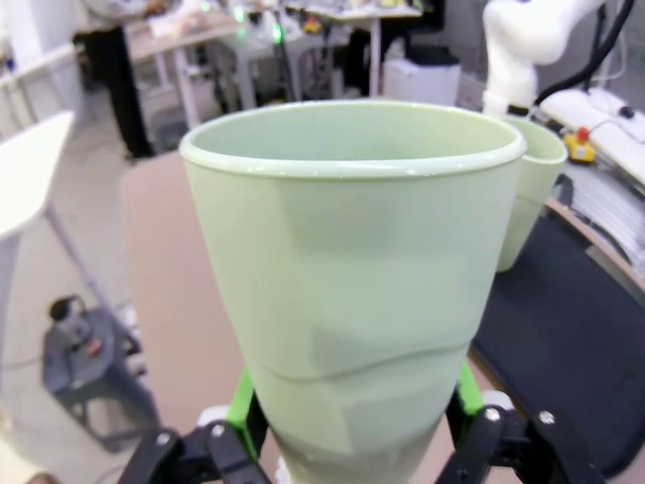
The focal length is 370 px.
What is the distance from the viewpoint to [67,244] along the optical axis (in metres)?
0.830

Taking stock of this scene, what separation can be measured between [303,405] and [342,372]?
2.0 cm

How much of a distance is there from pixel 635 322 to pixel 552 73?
9.338 ft

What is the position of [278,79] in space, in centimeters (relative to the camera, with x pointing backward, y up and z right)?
(-232.8, 115.4, -29.0)

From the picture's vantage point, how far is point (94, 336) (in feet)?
2.881

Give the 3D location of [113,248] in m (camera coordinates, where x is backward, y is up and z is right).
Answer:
(-1.734, 0.001, -1.093)

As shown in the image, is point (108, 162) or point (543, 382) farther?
point (108, 162)

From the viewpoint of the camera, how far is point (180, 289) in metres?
0.398

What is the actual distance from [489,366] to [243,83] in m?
1.836

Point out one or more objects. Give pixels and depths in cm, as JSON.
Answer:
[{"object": "tray cup", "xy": [533, 202], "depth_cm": 31.0}, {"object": "held cup", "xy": [353, 273], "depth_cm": 6.5}]

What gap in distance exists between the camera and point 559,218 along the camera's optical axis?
444 millimetres

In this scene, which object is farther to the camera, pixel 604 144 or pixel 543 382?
pixel 604 144

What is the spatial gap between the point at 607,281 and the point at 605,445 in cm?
22.2

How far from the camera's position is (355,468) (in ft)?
0.355

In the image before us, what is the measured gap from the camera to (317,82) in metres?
2.160

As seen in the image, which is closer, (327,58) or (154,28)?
(154,28)

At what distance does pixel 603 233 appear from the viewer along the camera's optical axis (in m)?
0.637

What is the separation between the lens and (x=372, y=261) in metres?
0.063
